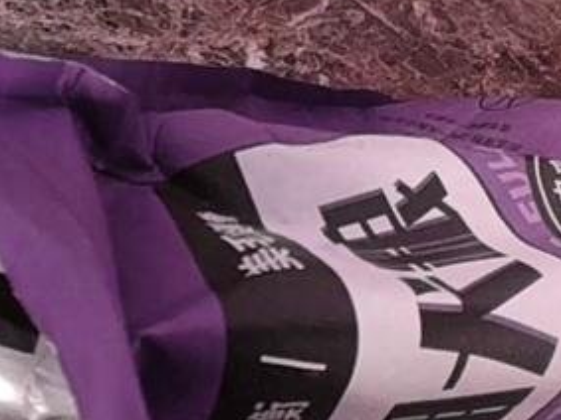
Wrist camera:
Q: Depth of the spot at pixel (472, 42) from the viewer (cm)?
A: 31.1 cm
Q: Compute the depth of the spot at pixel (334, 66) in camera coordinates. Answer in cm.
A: 28.4 cm
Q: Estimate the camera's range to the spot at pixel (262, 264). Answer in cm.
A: 11.7 cm
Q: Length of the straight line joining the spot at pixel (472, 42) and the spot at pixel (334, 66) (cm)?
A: 7.7 cm
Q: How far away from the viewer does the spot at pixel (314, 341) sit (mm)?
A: 116 mm
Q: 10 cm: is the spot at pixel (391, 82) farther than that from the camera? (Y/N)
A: Y
